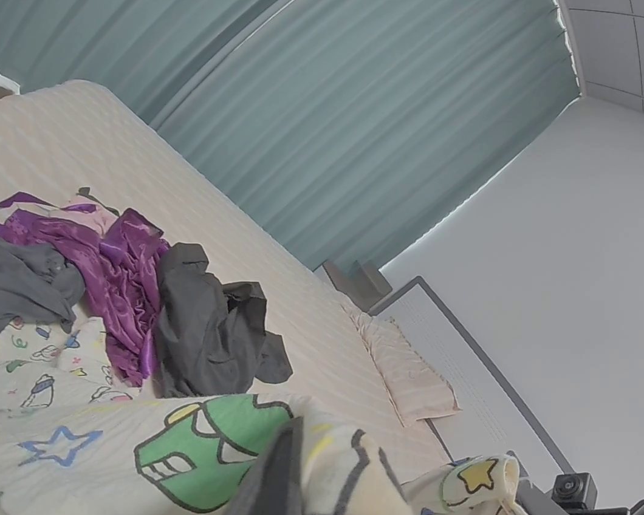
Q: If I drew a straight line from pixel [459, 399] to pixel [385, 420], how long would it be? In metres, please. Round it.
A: 0.61
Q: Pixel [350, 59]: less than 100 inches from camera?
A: yes
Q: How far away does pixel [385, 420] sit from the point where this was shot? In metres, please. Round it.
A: 1.04
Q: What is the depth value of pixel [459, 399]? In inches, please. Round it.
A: 56
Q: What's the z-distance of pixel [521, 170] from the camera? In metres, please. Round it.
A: 2.02
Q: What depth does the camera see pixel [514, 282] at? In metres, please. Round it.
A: 1.62
